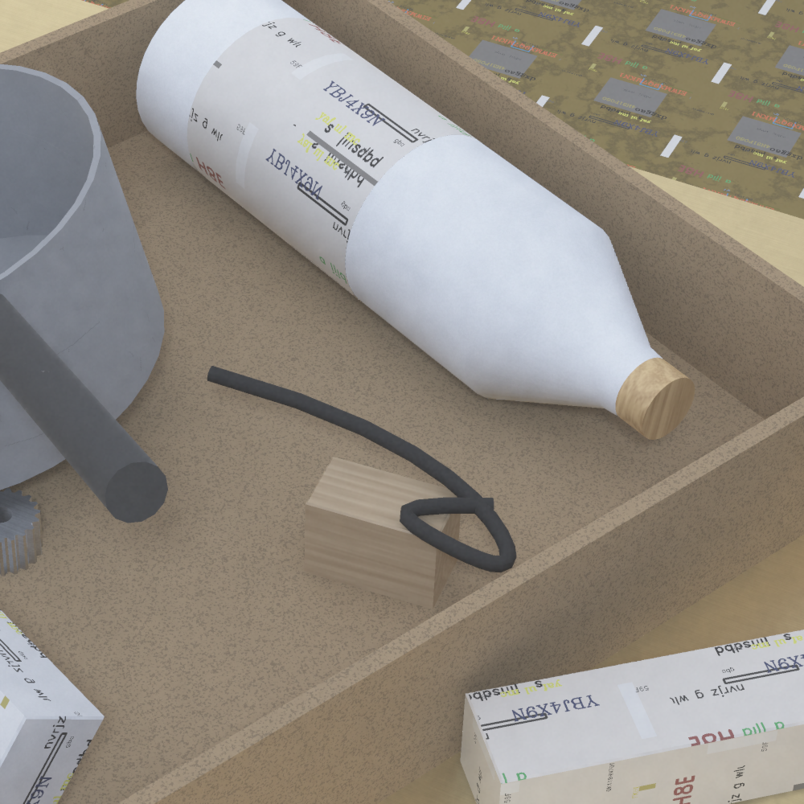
Report the depth value at the block at [375, 534]. Answer in cm.
101.6 centimeters
Report the depth value at the bottle at [405, 211]. Answer in cm.
110.0 centimeters
Report the depth value at the point at [3, 481]. Answer in cm.
103.7 centimeters
Report the depth value at the point at [498, 647]. Answer in cm.
95.9 centimeters
Report the depth value at the point at [473, 76]. Answer in cm.
118.8 centimeters
Report the depth value at the point at [354, 185]. Answer in cm.
111.7 centimeters
The point at [255, 189] nearer to the lens than the point at [152, 751]?
No
I'd like the distance from the camera to the point at [609, 281]. Answer in cm.
107.8 centimeters
